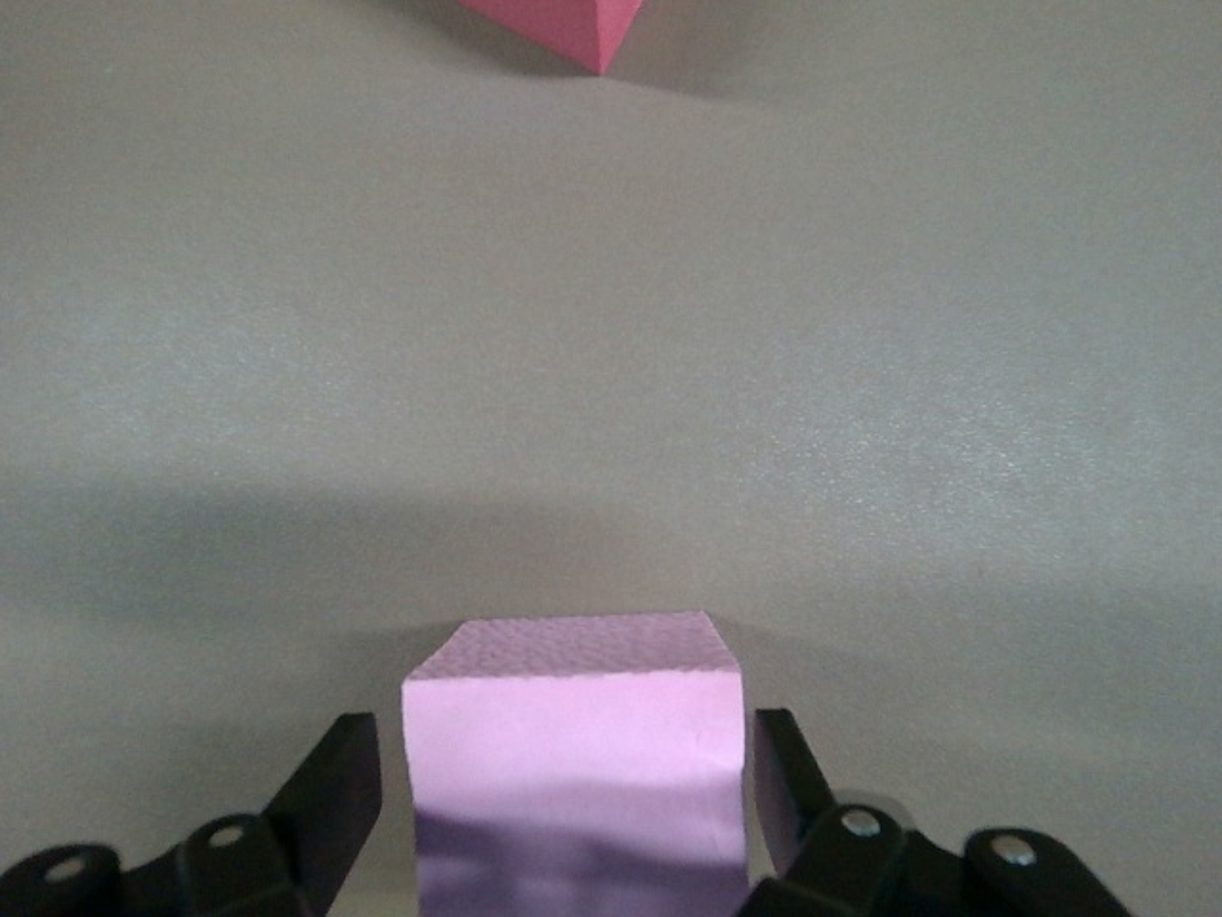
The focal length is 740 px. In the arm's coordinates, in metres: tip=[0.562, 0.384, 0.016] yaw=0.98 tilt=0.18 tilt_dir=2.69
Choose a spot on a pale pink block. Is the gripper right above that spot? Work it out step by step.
Pale pink block: at (569, 734)
Going straight down, the gripper lands at: (567, 730)
Error right in the picture ~ 0.005 m
Error up in the picture ~ 0.013 m
Picture right, in the arm's axes = (cos(yaw), sin(yaw)) = (cos(0.98), sin(0.98)) = (0.557, 0.830)
Picture up, in the arm's axes = (-sin(yaw), cos(yaw)) = (-0.830, 0.557)
Move = error right * picture right + error up * picture up = 0.005 * (0.557, 0.830) + 0.013 * (-0.830, 0.557) = (-0.008, 0.011) m
Target = tip + move = (0.562, 0.384) + (-0.008, 0.011) = (0.554, 0.395) m
Length of the move = sqrt((-0.008)**2 + 0.011**2) = 0.014 m
Lined up (within 0.02 m)? 0.014 < 0.02, so yes
